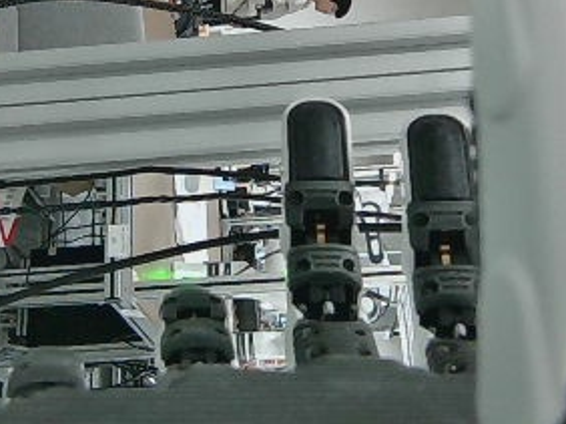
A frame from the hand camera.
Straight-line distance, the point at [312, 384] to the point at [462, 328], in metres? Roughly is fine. I'd say 0.11 m.
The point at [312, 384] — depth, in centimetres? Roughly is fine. Estimated at 12 cm.
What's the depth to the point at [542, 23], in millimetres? It's about 94 mm away.
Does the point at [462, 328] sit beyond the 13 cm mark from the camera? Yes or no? yes
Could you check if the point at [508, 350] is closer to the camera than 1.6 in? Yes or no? no
